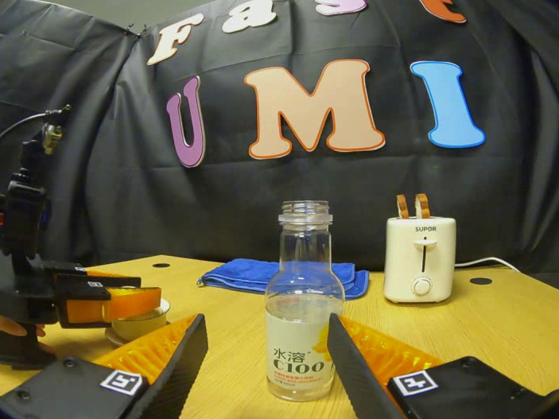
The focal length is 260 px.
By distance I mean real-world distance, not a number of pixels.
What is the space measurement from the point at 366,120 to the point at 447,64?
1.137 feet

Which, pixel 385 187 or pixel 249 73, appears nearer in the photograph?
pixel 385 187

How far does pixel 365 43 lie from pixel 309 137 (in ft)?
1.291

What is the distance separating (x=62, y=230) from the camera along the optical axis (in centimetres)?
59.5

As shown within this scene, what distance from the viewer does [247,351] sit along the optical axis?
25.6 centimetres

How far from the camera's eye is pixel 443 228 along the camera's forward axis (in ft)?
1.116

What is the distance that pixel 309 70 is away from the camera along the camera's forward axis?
0.629 meters

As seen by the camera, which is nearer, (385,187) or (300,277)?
(300,277)

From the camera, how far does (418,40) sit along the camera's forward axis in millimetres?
499

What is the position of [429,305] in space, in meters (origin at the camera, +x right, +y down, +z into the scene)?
(0.255, 0.183, 0.344)

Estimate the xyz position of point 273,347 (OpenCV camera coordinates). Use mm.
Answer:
(-4, 113, 158)

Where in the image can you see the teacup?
(142,325)

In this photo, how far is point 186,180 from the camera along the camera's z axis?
794 mm

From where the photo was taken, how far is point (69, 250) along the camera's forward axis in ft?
2.001

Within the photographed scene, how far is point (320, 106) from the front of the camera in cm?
62.7

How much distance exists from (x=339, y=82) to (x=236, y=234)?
58.2 centimetres

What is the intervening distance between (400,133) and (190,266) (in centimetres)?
72.2

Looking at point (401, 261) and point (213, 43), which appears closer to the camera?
point (401, 261)
